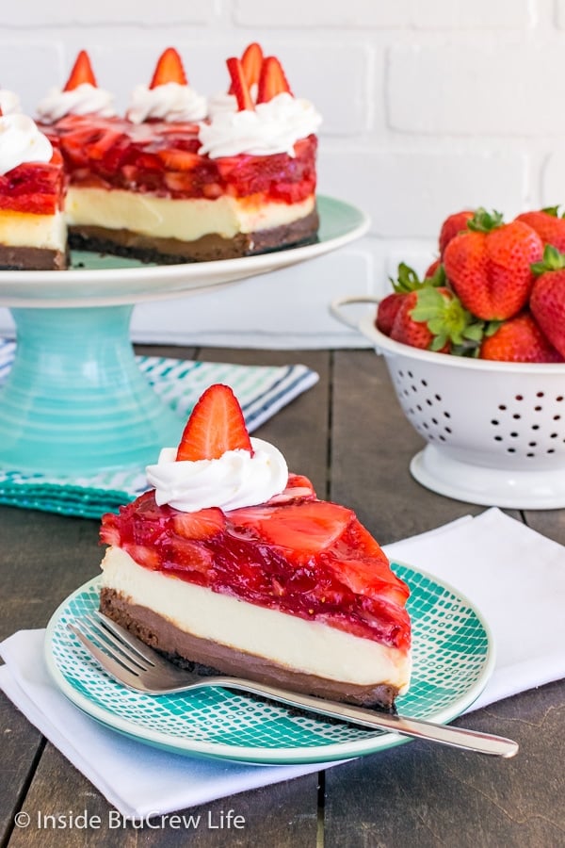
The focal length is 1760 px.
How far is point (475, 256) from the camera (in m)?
0.825
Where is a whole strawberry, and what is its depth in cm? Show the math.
Location: (492, 265)
Edges: (487, 320), (498, 213)
Apparent span = sqrt((498 - 487)^2 + (320 - 213)^2) = 108 px
True span ≈ 5.1 cm
Depth = focal length * true span / apparent span = 1760 * 5.1 / 108 = 83.1 cm
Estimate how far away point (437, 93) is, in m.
1.115
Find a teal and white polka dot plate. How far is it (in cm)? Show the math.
Location: (267, 721)
Edges: (79, 706), (490, 672)
Apparent span = sqrt((490 - 79)^2 + (706 - 672)^2) = 412 px
True span ≈ 14.9 cm
Depth = focal length * true span / apparent span = 1760 * 14.9 / 412 = 63.7 cm
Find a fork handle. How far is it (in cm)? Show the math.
Location: (383, 719)
Edges: (214, 679), (516, 750)
Apparent span = sqrt((516 - 214)^2 + (750 - 679)^2) = 310 px
True span ≈ 10.6 cm
Depth = focal length * true span / apparent span = 1760 * 10.6 / 310 = 60.2 cm
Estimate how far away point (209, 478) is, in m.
0.662
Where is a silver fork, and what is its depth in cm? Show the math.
Location: (177, 679)
Edges: (68, 627), (516, 751)
Apparent span = sqrt((516 - 68)^2 + (751 - 627)^2) = 465 px
True span ≈ 17.3 cm
Depth = focal length * true span / apparent span = 1760 * 17.3 / 465 = 65.5 cm
